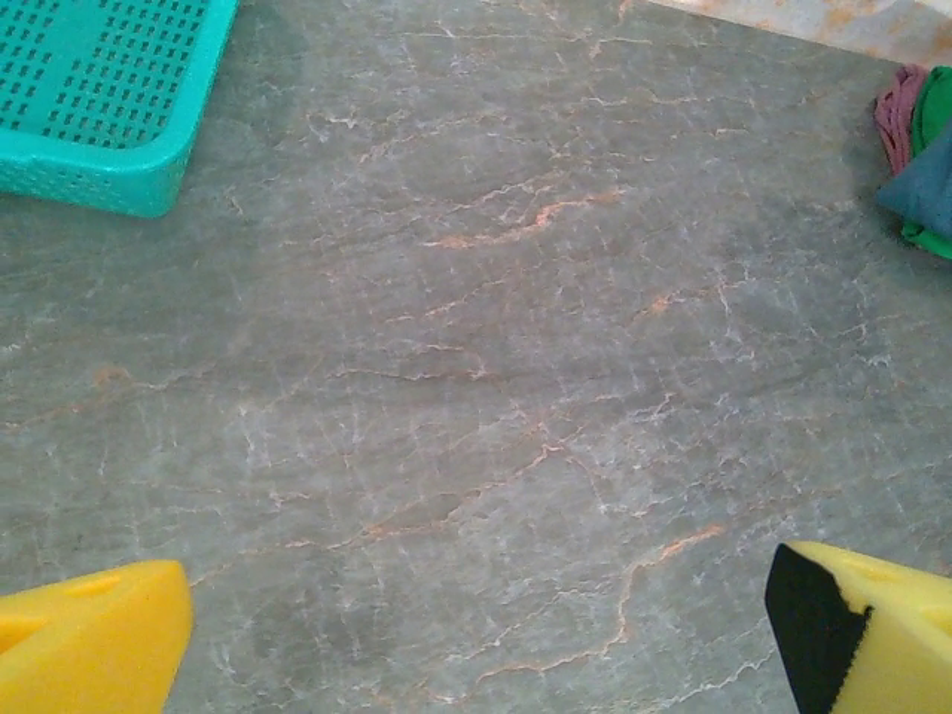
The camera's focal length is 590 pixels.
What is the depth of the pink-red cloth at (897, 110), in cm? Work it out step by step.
True span ≈ 9.6 cm
Opposite edges: (888, 159), (906, 66)
Apparent span = √((906 − 888)² + (159 − 66)²) = 95 px
Distance from the camera = focal length × true span / apparent span = 590 × 9.6 / 95 = 59.6 cm
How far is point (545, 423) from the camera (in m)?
0.395
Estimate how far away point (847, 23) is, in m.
0.616
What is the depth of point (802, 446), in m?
0.438
